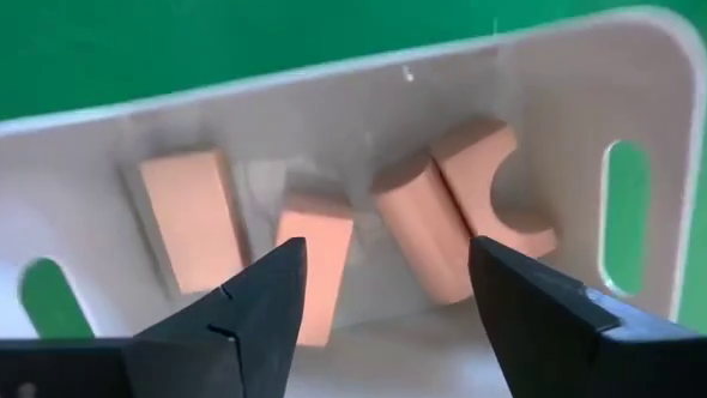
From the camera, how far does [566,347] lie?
0.07 metres

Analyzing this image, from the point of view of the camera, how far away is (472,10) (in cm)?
16.3

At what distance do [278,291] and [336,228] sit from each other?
0.09 m

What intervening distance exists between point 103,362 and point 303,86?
0.14 m

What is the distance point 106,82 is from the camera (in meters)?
0.16

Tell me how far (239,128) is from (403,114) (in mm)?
72

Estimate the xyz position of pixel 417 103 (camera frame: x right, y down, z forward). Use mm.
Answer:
(28, -42, 170)

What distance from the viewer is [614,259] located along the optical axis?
0.22 metres

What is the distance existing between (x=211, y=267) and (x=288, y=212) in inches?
1.89

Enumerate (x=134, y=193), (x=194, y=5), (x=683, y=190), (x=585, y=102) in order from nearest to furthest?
(x=683, y=190) < (x=585, y=102) < (x=194, y=5) < (x=134, y=193)

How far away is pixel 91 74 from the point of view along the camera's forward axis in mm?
159

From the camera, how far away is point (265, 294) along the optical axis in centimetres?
7.2

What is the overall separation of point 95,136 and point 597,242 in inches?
8.08

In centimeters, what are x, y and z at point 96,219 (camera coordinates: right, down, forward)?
(-11.5, 0.9, 17.6)

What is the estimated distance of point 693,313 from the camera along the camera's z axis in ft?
0.79

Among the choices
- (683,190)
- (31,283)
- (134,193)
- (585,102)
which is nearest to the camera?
(683,190)

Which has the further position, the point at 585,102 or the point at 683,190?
the point at 585,102

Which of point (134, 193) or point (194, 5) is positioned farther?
point (134, 193)

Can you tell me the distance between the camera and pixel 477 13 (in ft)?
0.54

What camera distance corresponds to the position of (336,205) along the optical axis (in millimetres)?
174

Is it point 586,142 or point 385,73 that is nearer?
point 586,142

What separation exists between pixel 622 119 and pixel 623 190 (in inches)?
4.34

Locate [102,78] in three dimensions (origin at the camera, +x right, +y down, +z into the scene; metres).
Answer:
(-0.103, -0.049, 0.159)
